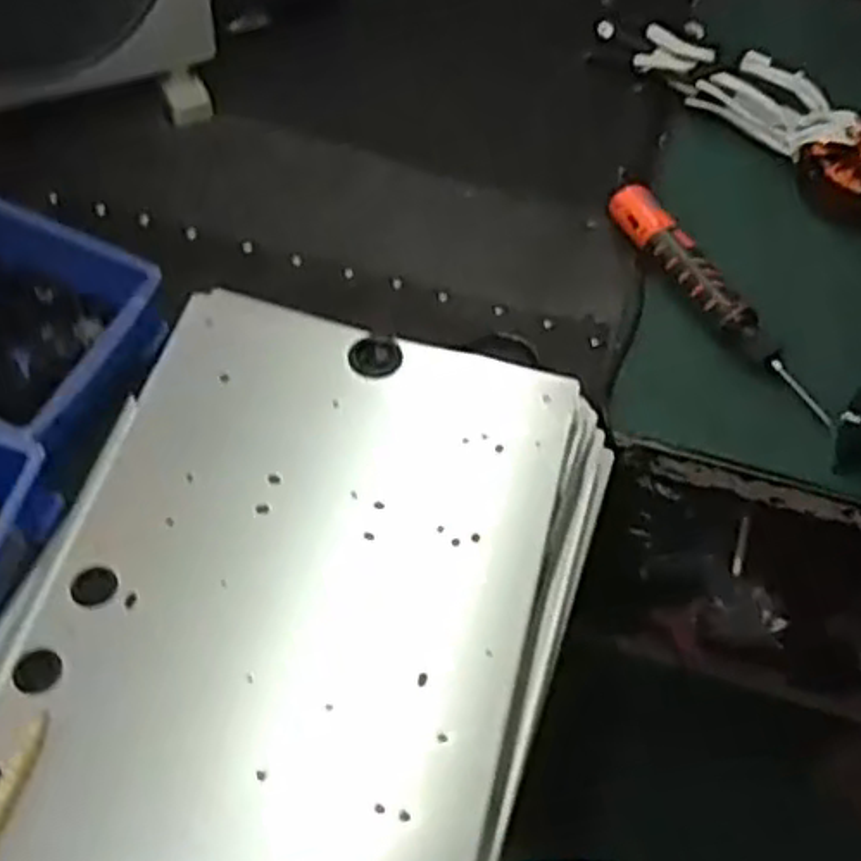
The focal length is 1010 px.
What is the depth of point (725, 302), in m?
0.945
